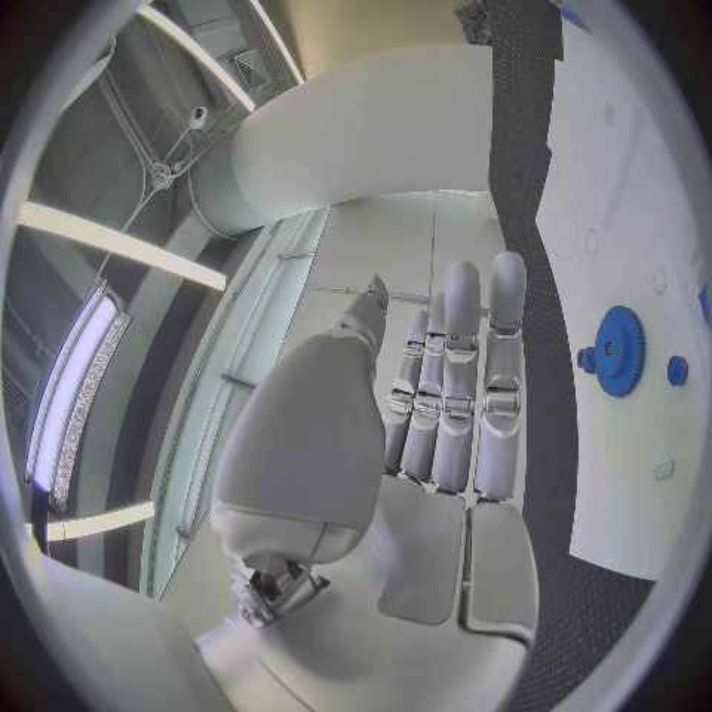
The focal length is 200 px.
Q1. Can you see whether the surface at (270,150) or the surface at (203,416) is farther from the camera?
A1. The surface at (203,416) is farther.

Q2. What's the camera depth reading for the surface at (335,295)?
A2. It's roughly 1.36 metres from the lens.

Q3. How far is the surface at (245,189) away from the surface at (203,416)?
A3. Roughly 1.42 metres in a straight line.

Q4. How much distance separates the camera from the surface at (245,189)?
A4. I'd estimate 1.15 metres.

Q5. Tell me the distance from the viewpoint to the surface at (417,279).
A5. Close to 1.19 metres.

